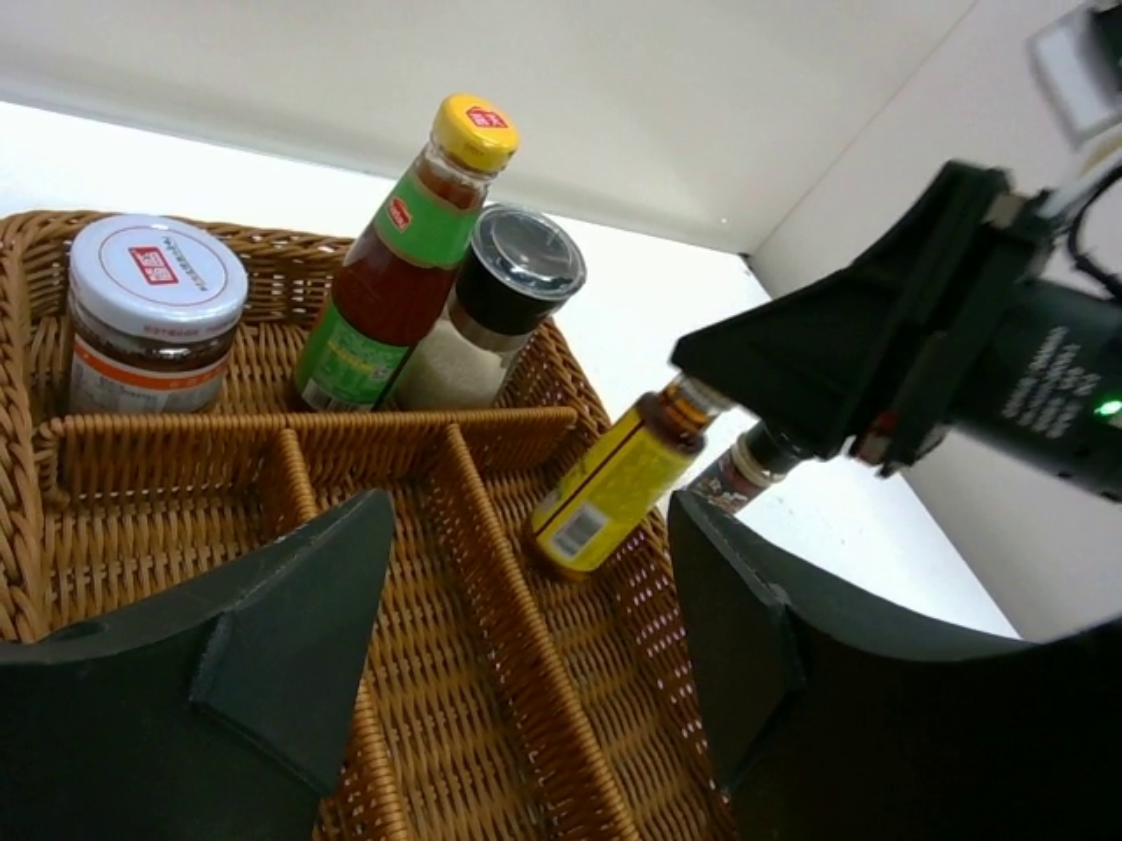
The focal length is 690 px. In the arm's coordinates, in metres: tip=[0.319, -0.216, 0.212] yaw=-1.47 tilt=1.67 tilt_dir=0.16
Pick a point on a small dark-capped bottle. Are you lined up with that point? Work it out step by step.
Small dark-capped bottle: at (644, 454)
Going straight down, the gripper lands at: (302, 776)
Offset right in the picture ≈ 0.095 m
Offset up in the picture ≈ 0.122 m
Picture right, in the arm's axes = (cos(yaw), sin(yaw)) = (cos(-1.47), sin(-1.47)) = (0.101, -0.995)
Picture up, in the arm's axes = (-sin(yaw), cos(yaw)) = (0.995, 0.101)
Move = offset right · picture right + offset up · picture up = 0.095 · (0.101, -0.995) + 0.122 · (0.995, 0.101) = (0.131, -0.082) m
Goal = tip + move = (0.319, -0.216) + (0.131, -0.082) = (0.450, -0.298) m
Distance to move = √(0.131² + (-0.082)²) = 0.155 m
Lined up (within 0.02 m)? 0.155 ≥ 0.02, so no
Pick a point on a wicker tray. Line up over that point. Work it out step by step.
Wicker tray: at (528, 708)
Going straight down, the gripper lands at: (302, 776)
Offset right in the picture ≈ 0.087 m
Offset up in the picture ≈ 0.037 m
Picture right, in the arm's axes = (cos(yaw), sin(yaw)) = (cos(-1.47), sin(-1.47)) = (0.101, -0.995)
Picture up, in the arm's axes = (-sin(yaw), cos(yaw)) = (0.995, 0.101)
Move = offset right · picture right + offset up · picture up = 0.087 · (0.101, -0.995) + 0.037 · (0.995, 0.101) = (0.046, -0.083) m
Goal = tip + move = (0.319, -0.216) + (0.046, -0.083) = (0.365, -0.299) m
Distance to move = √(0.046² + (-0.083)²) = 0.095 m
Already lined up (within 0.02 m)? 0.095 ≥ 0.02, so no
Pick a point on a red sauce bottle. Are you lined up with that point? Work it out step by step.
Red sauce bottle: at (395, 279)
Going straight down, the gripper lands at: (302, 776)
Offset right in the picture ≈ -0.034 m (as if seen from straight overhead; perspective puts the point's pixel right of the landing spot)
Offset up in the picture ≈ 0.163 m
Picture right, in the arm's axes = (cos(yaw), sin(yaw)) = (cos(-1.47), sin(-1.47)) = (0.101, -0.995)
Picture up, in the arm's axes = (-sin(yaw), cos(yaw)) = (0.995, 0.101)
Move = offset right · picture right + offset up · picture up = -0.034 · (0.101, -0.995) + 0.163 · (0.995, 0.101) = (0.159, 0.050) m
Goal = tip + move = (0.319, -0.216) + (0.159, 0.050) = (0.478, -0.166) m
Distance to move = √(0.159² + 0.050²) = 0.167 m
Lined up (within 0.02 m)? 0.167 ≥ 0.02, so no
